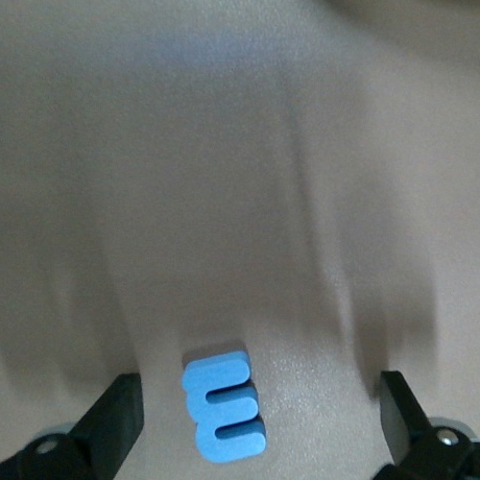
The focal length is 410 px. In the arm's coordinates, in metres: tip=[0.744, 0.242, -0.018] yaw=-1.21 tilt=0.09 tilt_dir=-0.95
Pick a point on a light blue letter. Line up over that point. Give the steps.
Light blue letter: pixel (224, 407)
Spot straight below the gripper: (262, 378)
Offset right in the picture ~ -0.014 m
Offset up in the picture ~ 0.001 m
Picture right, in the arm's axes = (cos(yaw), sin(yaw)) = (cos(-1.21), sin(-1.21)) = (0.353, -0.936)
Picture up, in the arm's axes = (-sin(yaw), cos(yaw)) = (0.936, 0.353)
Move = offset right * picture right + offset up * picture up = -0.014 * (0.353, -0.936) + 0.001 * (0.936, 0.353) = (-0.004, 0.013) m
New position = tip + move = (0.744, 0.242) + (-0.004, 0.013) = (0.740, 0.255) m
Distance to move = sqrt((-0.004)**2 + 0.013**2) = 0.014 m
Lined up already (within 0.02 m)? 0.014 < 0.02, so yes
